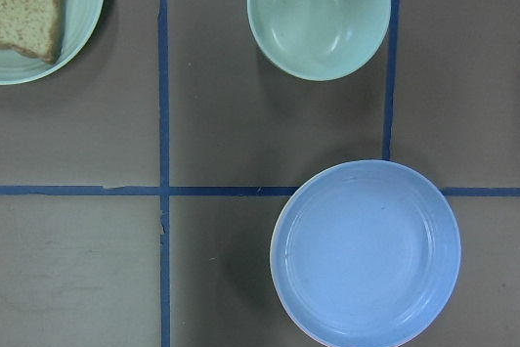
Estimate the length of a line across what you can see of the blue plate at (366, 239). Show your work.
Physical size ≈ 20.4 cm
Edge pixels: (271, 256), (460, 256)
Size in the image = 460 - 271 = 189 px
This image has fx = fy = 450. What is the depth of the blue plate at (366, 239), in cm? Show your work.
Depth = focal length × physical size / size in the image = 450 × 20.4 / 189 = 48.6 cm
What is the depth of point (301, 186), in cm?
49.9
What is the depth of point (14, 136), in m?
0.466
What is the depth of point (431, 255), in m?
0.499
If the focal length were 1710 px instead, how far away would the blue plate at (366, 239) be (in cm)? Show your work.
Depth = focal length × physical size / size in the image = 1710 × 20.4 / 189 = 184.6 cm
